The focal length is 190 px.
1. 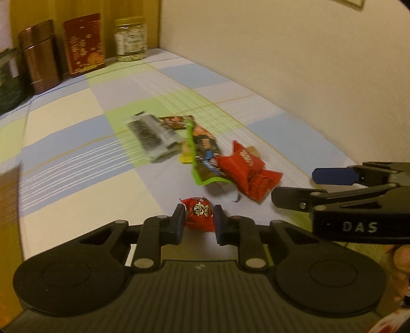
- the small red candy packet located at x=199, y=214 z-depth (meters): 0.148
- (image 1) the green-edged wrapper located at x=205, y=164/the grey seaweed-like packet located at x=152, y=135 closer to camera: green-edged wrapper
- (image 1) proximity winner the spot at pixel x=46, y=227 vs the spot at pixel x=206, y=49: spot at pixel x=46, y=227
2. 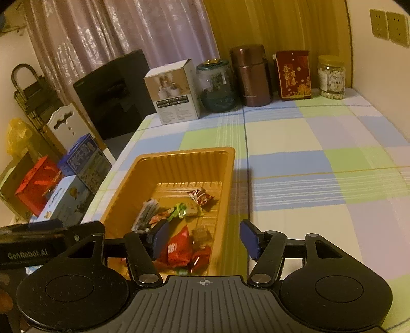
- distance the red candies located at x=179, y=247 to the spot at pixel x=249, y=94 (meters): 0.494
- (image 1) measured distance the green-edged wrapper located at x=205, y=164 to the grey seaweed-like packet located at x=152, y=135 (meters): 0.084
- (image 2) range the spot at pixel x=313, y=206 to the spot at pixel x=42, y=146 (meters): 2.146
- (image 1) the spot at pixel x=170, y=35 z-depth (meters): 0.532
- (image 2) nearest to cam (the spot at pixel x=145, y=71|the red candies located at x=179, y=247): red candies located at x=179, y=247
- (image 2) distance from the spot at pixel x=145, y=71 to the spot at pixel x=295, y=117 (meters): 0.789
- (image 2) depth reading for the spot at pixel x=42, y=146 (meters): 1.389
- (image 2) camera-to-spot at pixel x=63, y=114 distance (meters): 1.095
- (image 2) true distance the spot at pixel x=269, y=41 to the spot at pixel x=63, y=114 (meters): 1.404
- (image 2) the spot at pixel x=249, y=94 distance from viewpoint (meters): 0.550
